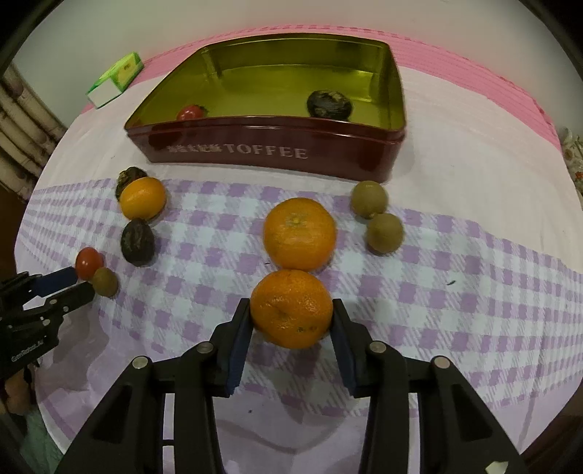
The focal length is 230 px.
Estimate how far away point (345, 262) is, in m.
0.134
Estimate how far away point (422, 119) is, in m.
0.168
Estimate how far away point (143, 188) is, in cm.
14.0
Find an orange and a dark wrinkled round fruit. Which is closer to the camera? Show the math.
Orange: pixel (290, 302), depth ~ 9.8 cm
Dark wrinkled round fruit: pixel (138, 241), depth ~ 13.4 cm
Depths: 9.8 < 13.4
Answer: orange
